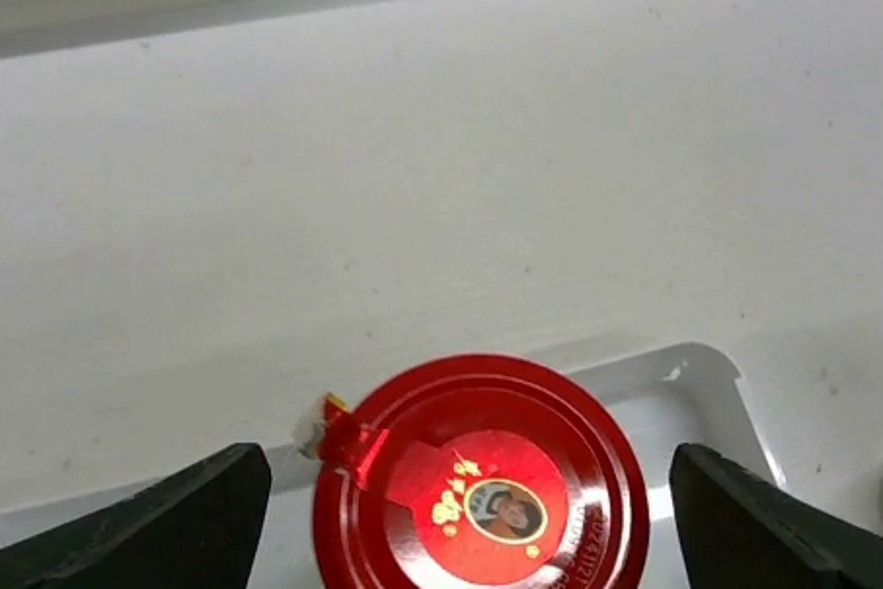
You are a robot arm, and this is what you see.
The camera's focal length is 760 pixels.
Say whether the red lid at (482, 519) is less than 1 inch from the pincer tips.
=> Yep.
